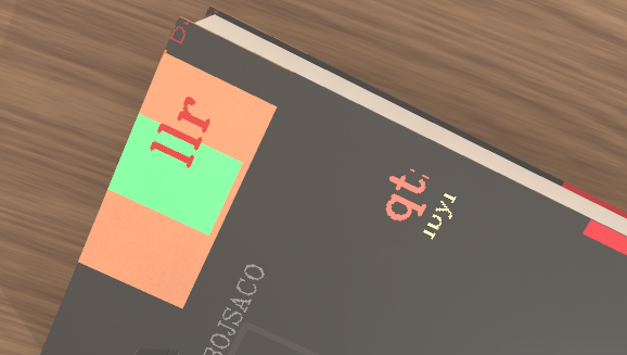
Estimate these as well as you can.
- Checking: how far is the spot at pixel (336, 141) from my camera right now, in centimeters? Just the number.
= 16.5
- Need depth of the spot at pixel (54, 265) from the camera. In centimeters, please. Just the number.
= 21.4
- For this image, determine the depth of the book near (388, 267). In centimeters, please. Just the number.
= 17.3
